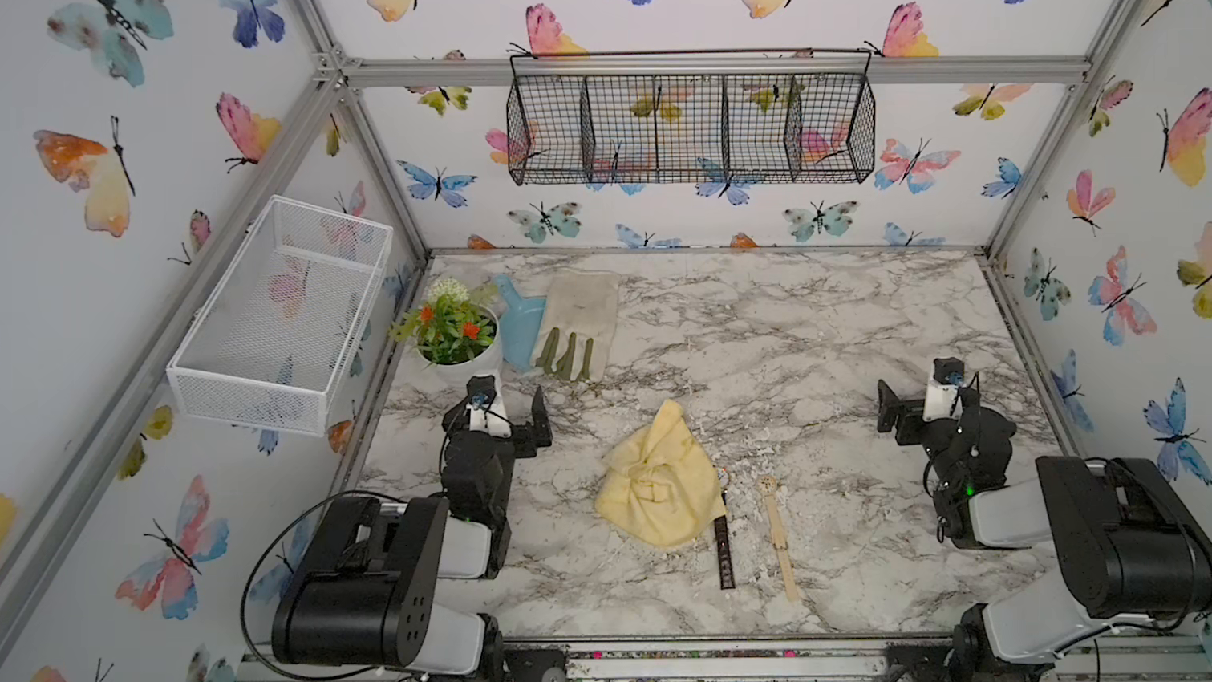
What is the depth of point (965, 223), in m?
1.22
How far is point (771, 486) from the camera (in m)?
0.92
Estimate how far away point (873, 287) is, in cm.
117.4
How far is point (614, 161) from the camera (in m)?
1.11
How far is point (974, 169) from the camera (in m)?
1.12
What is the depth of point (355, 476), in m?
0.96
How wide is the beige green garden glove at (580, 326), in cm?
11.9
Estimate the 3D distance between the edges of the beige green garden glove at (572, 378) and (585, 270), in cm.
24.3
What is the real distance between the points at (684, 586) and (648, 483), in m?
0.15
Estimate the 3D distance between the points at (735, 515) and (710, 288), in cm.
44.5
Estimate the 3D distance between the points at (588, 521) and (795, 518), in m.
0.30
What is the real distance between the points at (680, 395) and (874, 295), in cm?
43.6
